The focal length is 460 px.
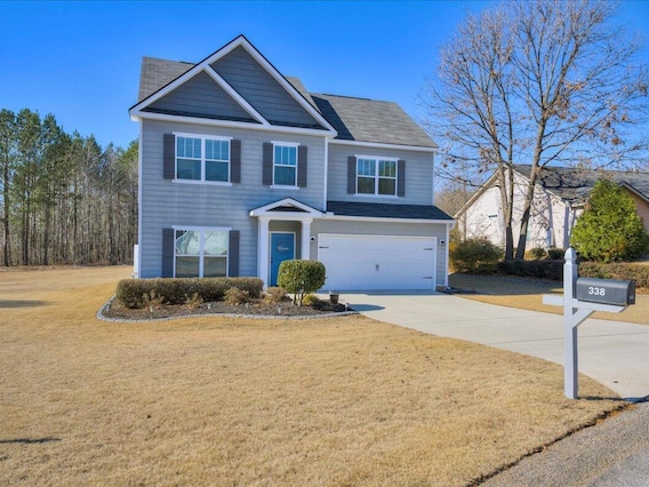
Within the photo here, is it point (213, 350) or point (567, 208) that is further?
point (567, 208)

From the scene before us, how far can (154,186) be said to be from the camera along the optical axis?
49.9 ft

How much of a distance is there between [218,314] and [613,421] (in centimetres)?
896

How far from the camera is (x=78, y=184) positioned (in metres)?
41.3

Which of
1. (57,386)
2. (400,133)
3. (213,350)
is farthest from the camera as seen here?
(400,133)

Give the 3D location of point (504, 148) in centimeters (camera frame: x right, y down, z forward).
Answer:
(1020, -541, 2586)

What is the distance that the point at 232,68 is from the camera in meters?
16.5

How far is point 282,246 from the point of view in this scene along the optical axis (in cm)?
1710

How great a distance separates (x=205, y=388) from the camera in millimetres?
6010

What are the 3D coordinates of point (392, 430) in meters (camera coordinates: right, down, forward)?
(0.66, 1.82, 4.47)

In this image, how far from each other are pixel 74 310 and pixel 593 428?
13.6m

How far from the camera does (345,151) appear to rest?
18.2 m

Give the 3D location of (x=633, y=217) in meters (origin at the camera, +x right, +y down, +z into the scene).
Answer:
(13.63, -1.13, 19.94)

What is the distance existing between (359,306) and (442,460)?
9.63 metres

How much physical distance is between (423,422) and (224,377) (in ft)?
9.83

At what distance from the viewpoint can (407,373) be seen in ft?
20.9

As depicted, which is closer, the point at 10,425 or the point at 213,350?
the point at 10,425

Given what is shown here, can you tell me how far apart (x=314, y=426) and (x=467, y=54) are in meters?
25.1

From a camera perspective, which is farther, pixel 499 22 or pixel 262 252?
pixel 499 22

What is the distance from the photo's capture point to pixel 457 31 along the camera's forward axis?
25151mm

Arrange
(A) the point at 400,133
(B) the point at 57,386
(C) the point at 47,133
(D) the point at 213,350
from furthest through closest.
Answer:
(C) the point at 47,133 → (A) the point at 400,133 → (D) the point at 213,350 → (B) the point at 57,386

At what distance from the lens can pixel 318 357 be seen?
7.41 m

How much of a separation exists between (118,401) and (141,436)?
1219 millimetres
